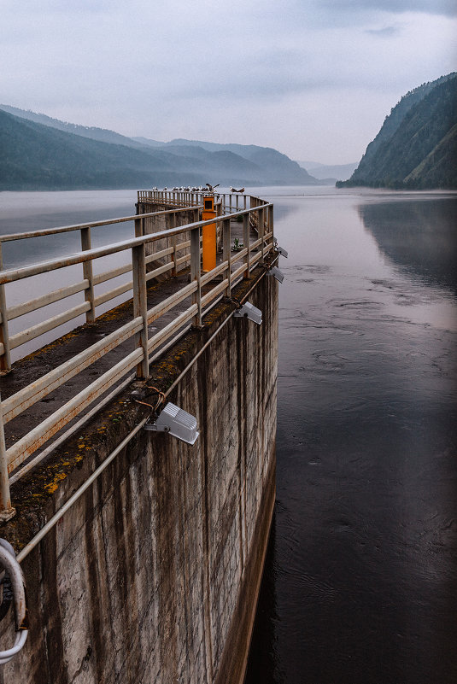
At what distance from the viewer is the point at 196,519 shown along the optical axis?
6141mm

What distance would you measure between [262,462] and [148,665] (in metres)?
7.14

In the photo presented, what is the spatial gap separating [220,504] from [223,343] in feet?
6.27

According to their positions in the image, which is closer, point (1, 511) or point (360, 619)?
point (1, 511)

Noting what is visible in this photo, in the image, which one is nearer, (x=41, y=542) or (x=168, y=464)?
(x=41, y=542)

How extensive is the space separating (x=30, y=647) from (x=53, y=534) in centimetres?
52

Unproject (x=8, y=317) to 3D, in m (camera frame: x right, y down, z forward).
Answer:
(-1.72, -0.19, 4.82)

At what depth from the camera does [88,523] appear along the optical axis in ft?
11.6

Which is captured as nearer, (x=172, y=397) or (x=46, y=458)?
(x=46, y=458)

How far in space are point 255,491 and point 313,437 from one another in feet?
28.2

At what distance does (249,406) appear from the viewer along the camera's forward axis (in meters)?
9.69

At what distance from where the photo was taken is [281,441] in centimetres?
1873

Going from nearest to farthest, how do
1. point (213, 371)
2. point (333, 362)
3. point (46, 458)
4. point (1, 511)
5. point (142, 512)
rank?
point (1, 511) → point (46, 458) → point (142, 512) → point (213, 371) → point (333, 362)

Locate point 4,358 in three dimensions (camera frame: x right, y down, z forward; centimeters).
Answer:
(-189, 14, 523)

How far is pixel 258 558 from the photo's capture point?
11281mm

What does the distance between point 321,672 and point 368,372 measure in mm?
16055

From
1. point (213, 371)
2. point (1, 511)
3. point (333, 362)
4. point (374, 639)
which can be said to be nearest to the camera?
point (1, 511)

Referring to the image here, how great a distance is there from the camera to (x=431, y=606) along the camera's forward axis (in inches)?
468

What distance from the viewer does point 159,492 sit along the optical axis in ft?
16.0

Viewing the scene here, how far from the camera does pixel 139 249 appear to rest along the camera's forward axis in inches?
175

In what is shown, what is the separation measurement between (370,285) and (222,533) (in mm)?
41435

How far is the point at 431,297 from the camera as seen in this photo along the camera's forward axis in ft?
137

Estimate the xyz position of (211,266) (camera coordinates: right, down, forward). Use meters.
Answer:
(-0.30, -1.34, 10.90)
